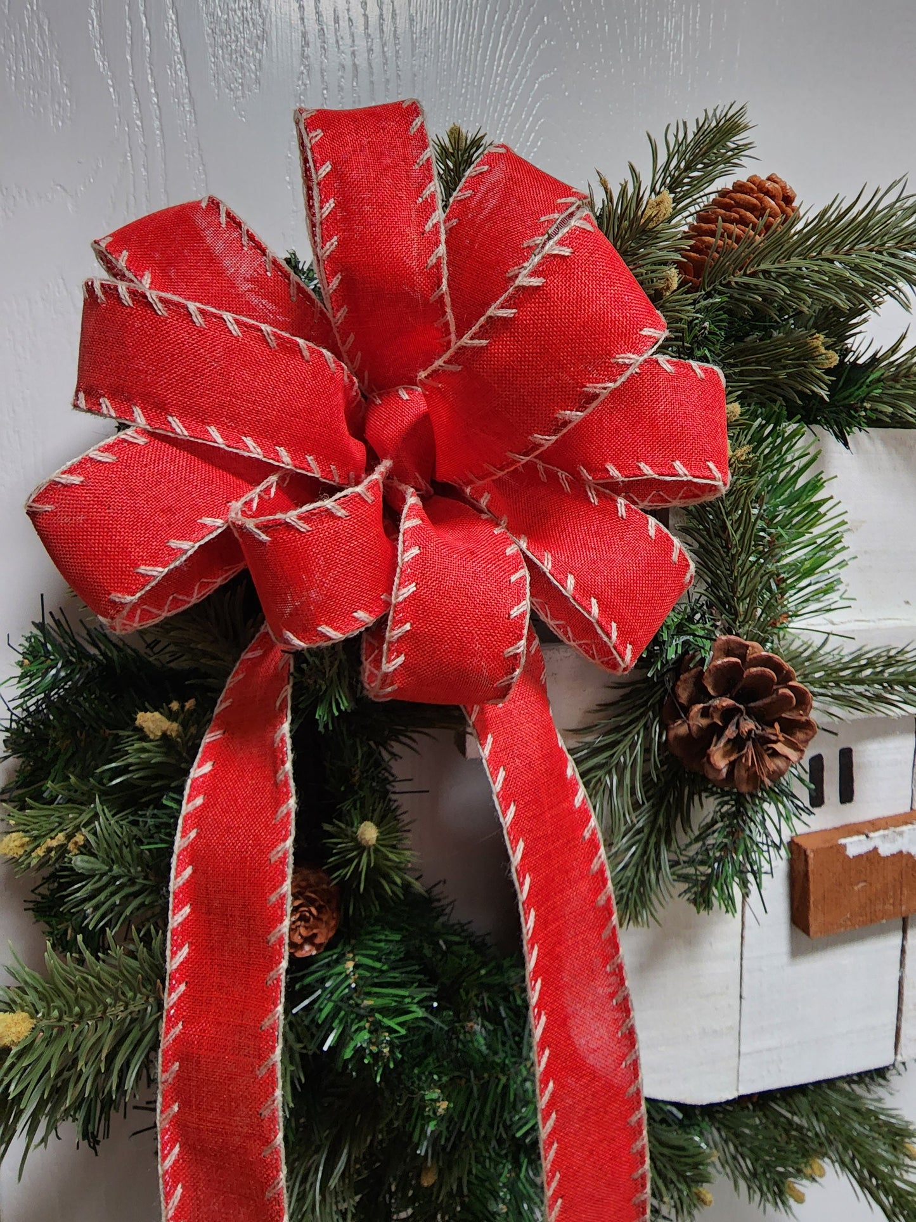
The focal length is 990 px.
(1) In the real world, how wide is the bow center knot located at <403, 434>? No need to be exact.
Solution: It measures about 3 centimeters.
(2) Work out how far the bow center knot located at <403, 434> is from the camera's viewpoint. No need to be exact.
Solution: Maybe 43 centimeters.
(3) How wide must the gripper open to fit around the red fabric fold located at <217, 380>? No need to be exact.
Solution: 5 centimeters wide.
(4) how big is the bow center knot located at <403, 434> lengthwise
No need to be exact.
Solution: Approximately 5 centimeters.
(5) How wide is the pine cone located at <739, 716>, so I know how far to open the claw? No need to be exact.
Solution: Roughly 7 centimeters.
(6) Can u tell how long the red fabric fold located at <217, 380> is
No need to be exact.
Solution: It's about 12 centimeters long.
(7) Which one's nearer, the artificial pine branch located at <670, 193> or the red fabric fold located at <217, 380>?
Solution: The red fabric fold, it seems.
